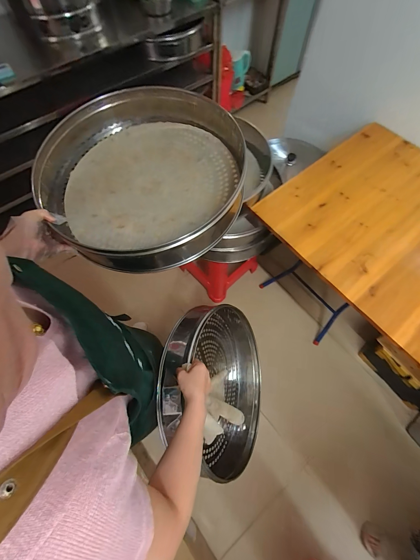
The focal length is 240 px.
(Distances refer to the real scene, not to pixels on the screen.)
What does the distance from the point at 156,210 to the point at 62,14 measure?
1363 mm

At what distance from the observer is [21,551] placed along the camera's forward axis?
14.2 cm

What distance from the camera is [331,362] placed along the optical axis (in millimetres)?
1406

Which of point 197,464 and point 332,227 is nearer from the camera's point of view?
point 197,464

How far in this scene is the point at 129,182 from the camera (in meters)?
0.677

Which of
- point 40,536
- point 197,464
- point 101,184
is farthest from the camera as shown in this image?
point 101,184

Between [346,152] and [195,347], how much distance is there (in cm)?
102.1

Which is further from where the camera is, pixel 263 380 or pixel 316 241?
pixel 263 380

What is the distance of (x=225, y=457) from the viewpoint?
78.9cm

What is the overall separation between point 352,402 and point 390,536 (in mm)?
543

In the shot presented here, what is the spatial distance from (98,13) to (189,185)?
1.410 meters

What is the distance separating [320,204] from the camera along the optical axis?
918 mm

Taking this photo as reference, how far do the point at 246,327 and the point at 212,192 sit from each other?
489mm

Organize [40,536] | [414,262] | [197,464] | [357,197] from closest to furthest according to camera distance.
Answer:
[40,536] → [197,464] → [414,262] → [357,197]

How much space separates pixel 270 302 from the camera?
62.62 inches

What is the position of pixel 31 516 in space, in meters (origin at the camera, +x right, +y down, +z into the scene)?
(-0.113, 0.149, 0.152)

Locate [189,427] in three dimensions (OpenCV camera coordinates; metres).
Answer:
(-0.038, 0.268, 0.439)

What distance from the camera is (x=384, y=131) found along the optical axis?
1101 mm

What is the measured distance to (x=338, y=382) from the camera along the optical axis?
1.355m

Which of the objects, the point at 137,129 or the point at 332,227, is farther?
the point at 332,227

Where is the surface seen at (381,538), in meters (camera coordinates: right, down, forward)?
(0.775, 1.170, 1.094)

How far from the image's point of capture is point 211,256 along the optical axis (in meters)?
1.049

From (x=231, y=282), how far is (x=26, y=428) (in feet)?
4.349
